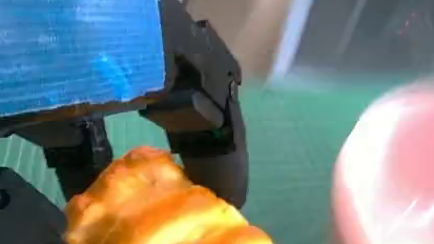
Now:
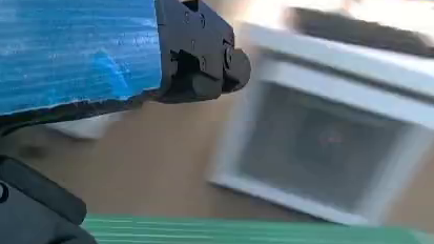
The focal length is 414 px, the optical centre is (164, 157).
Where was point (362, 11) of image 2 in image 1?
out of view
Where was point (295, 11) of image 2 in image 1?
out of view
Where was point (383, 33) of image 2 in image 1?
out of view
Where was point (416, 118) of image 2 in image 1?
out of view
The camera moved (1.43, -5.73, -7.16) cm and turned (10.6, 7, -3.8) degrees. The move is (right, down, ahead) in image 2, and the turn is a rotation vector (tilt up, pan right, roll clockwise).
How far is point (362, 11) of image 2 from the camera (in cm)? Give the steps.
Match in image 1: out of view, so can't triangulate
Depth by eye ≈ 116.3 cm
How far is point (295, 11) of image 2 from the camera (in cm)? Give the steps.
Match in image 1: out of view, so can't triangulate
Depth by eye ≈ 106.7 cm
